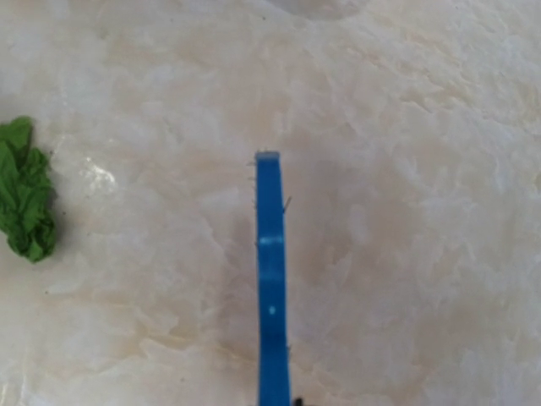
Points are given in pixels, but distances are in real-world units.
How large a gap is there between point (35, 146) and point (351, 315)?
205 mm

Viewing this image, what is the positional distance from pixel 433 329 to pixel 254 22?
234mm

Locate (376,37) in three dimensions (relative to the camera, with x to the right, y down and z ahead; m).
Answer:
(0.081, -0.122, 0.301)

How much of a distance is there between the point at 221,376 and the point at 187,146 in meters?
0.129

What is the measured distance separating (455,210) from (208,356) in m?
0.195

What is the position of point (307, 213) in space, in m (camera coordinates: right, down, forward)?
(0.024, 0.006, 0.256)

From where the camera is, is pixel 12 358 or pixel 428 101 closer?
pixel 12 358

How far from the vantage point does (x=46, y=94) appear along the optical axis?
0.729 ft

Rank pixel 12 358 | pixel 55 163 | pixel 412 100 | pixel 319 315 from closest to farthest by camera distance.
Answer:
pixel 12 358
pixel 55 163
pixel 319 315
pixel 412 100

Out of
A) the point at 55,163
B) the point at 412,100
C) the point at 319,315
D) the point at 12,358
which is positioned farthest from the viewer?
the point at 412,100

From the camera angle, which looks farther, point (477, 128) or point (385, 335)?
point (477, 128)

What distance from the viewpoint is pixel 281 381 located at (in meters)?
0.107

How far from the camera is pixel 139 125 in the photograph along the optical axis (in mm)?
236

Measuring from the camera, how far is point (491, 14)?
35.3cm

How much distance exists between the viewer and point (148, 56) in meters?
0.245

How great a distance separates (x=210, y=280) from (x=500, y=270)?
0.214 m

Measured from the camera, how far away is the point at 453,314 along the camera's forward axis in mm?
276

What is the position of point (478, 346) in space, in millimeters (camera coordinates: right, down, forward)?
(150, 101, 278)

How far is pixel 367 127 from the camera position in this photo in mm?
282

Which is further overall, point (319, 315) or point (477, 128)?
point (477, 128)

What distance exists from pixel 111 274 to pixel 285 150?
124 millimetres

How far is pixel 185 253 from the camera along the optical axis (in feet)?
0.754

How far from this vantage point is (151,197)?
230 mm
